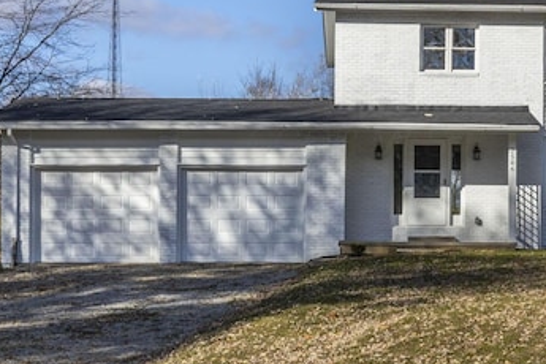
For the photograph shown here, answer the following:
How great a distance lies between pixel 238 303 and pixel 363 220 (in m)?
6.83

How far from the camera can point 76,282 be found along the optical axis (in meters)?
19.2

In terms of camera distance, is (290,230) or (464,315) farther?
(290,230)

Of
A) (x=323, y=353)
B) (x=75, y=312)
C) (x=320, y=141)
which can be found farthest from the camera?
(x=320, y=141)

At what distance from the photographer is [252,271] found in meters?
20.1

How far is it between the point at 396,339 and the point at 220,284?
863cm

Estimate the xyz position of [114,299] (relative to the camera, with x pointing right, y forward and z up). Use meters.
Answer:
(-2.57, 17.30, -1.92)

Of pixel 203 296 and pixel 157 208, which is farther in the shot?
pixel 157 208

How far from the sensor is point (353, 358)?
9635mm

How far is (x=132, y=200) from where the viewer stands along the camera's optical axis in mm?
21907

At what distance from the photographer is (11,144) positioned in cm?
2193

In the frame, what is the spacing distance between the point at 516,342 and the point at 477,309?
2049 millimetres

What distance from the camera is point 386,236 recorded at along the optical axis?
22225 mm

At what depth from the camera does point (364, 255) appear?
68.4 feet

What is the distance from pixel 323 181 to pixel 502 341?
12264 mm

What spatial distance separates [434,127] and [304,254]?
371cm

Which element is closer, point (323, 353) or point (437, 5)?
point (323, 353)

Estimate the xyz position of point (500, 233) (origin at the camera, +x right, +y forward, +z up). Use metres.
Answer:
(4.88, 22.12, -1.11)

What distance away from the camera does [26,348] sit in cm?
1384

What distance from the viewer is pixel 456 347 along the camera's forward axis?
9.35 m

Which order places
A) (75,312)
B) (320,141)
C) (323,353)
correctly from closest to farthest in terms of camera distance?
(323,353)
(75,312)
(320,141)

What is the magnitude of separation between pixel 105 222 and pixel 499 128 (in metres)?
8.35

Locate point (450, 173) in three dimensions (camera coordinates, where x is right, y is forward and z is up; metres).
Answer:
(3.82, 22.28, 0.18)
